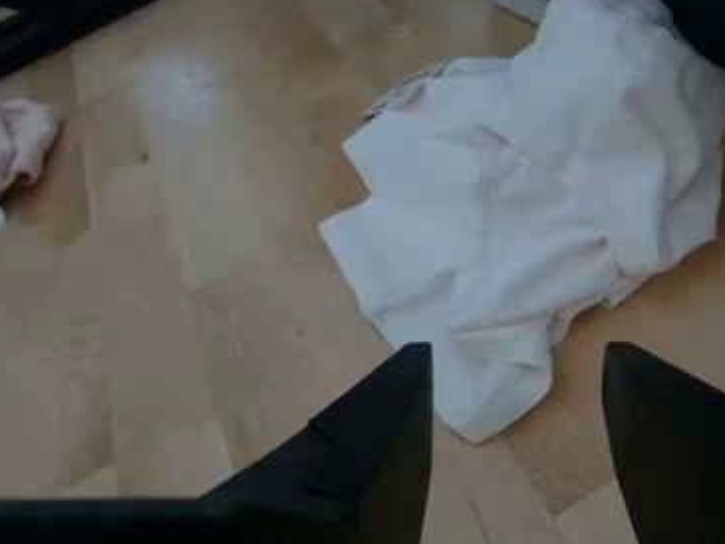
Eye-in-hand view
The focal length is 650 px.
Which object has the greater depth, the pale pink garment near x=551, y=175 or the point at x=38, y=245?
the point at x=38, y=245
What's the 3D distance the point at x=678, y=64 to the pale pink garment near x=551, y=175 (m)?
0.055 metres
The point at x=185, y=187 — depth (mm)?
365 millimetres
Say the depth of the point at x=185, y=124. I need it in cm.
41.3 centimetres
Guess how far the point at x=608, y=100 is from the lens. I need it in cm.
19.4 centimetres
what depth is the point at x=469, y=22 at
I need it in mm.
370 millimetres
